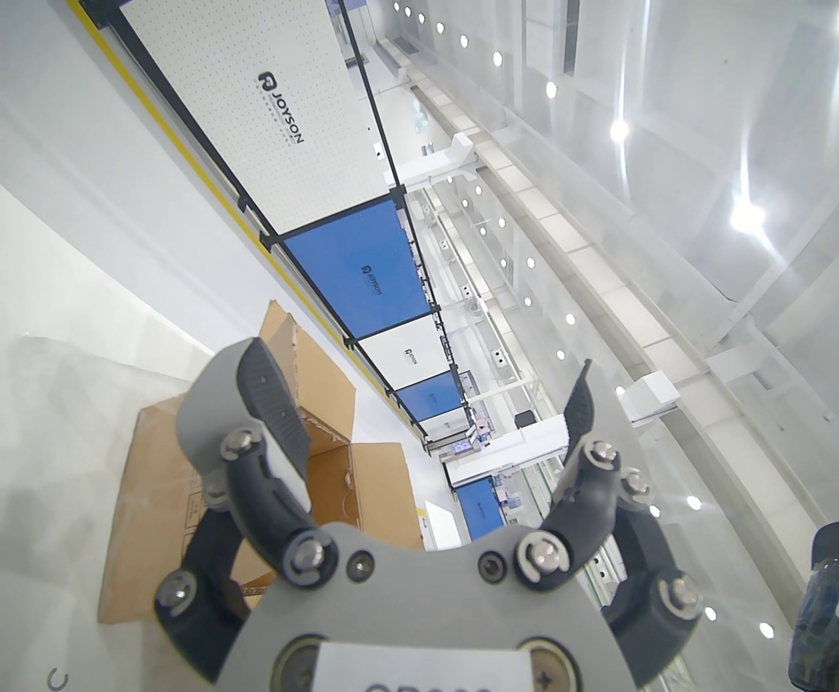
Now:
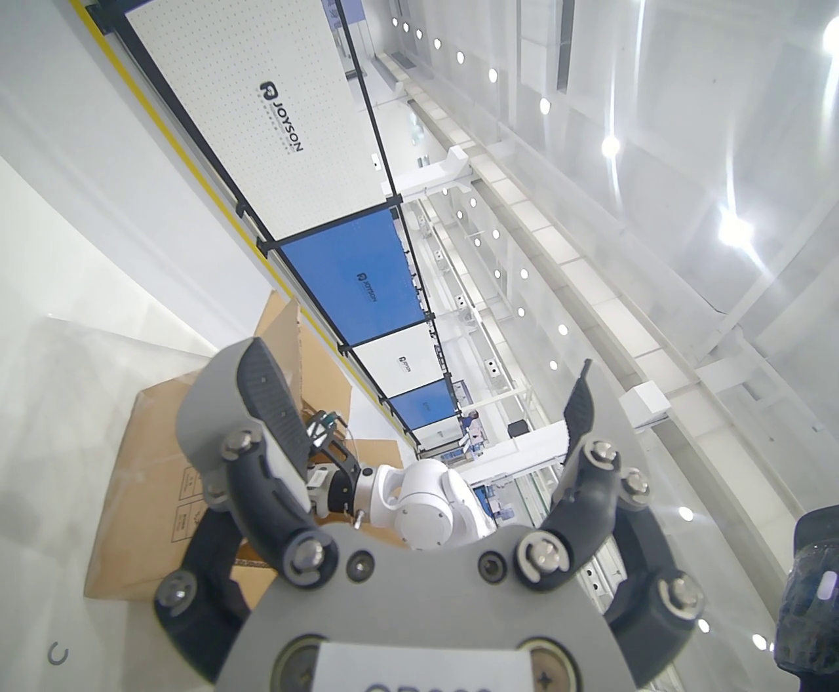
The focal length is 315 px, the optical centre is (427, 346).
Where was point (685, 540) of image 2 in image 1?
[693, 529]
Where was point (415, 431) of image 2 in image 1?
[422, 422]
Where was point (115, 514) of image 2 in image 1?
[120, 540]
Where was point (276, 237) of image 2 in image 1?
[279, 231]
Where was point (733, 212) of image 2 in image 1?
[746, 198]
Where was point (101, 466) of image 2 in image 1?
[104, 492]
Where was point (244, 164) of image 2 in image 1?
[245, 157]
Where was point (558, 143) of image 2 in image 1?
[565, 128]
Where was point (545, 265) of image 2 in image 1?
[552, 253]
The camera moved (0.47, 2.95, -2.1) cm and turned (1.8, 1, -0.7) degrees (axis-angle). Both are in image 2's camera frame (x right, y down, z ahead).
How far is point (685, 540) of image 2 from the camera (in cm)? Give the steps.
Same point in image 1: (693, 529)
Lens distortion: too large to triangulate
Depth ≈ 510.6 cm
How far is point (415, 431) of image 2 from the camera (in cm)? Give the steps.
Same point in image 1: (422, 422)
Lens distortion: small
Without the rotation = (422, 422) rotated by (-1.8, -1, 0.7) degrees = (415, 432)
Parallax in y = 432 - 431 = 1 px, too small to triangulate
Depth ≈ 597.0 cm
